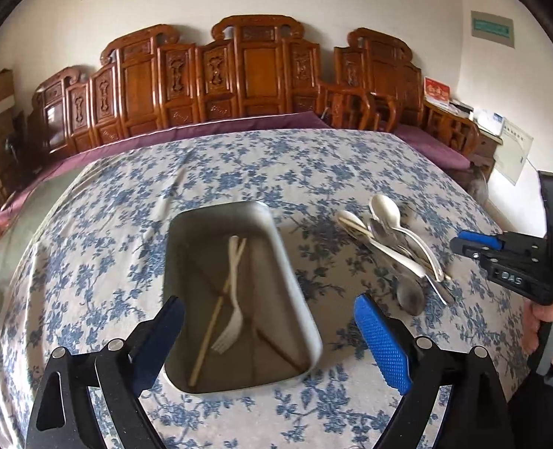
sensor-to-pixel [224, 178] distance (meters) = 0.426
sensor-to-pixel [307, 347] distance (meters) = 0.193
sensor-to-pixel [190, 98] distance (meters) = 1.050
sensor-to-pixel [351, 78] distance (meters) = 1.136
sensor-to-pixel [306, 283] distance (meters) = 0.253
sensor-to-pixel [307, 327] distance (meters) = 0.185
